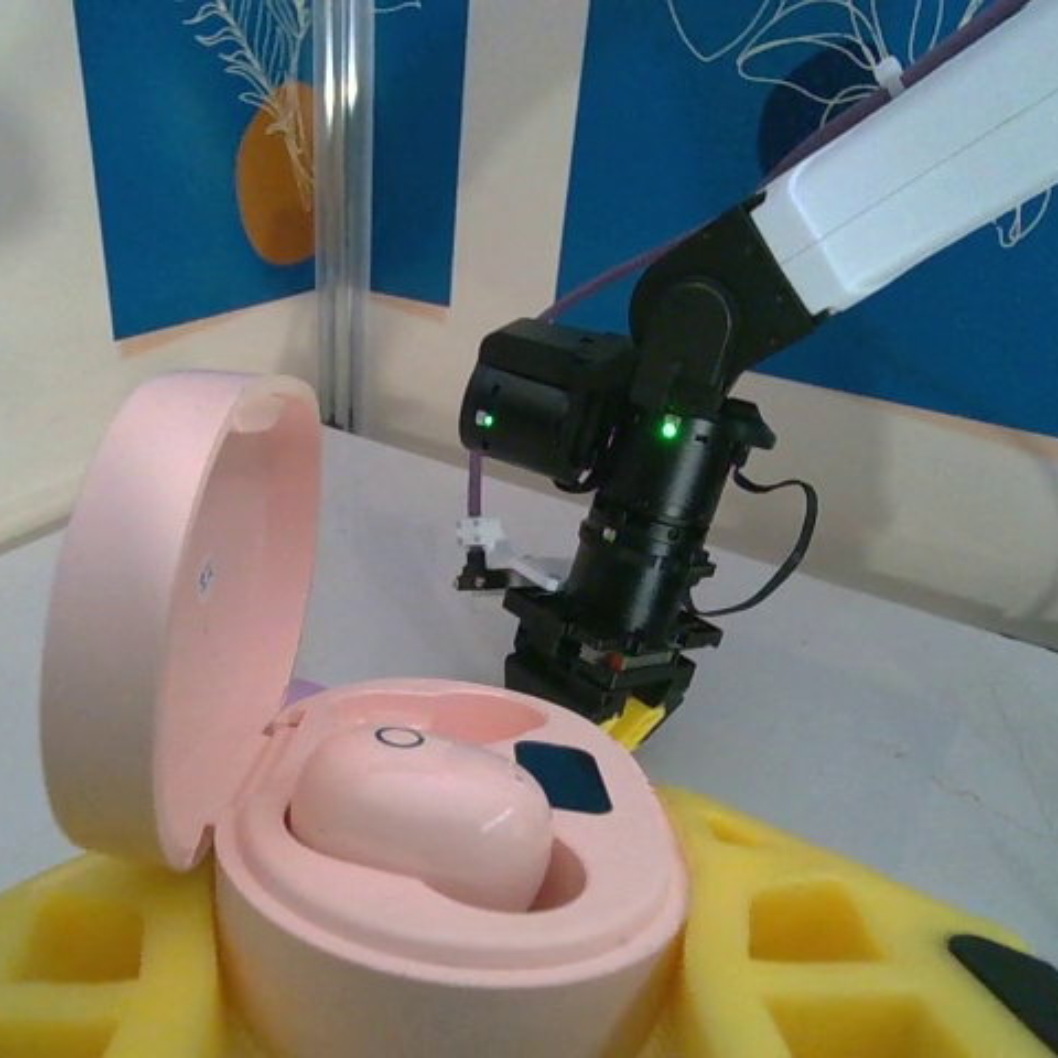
### Which way would you flick the lid, left or right from the camera's view, to shrink its gap to the small pale earbud at column 435, row 810?
right

### From the camera's view, to catch the lid before it topples sideways into the small pale earbud at column 435, row 810, put the support on its left or right side?
right

### Suppose a robot drags the pink charging case at column 347, row 975 a little to the right. Relative to the image, is that toward the centre or away from the centre?
toward the centre

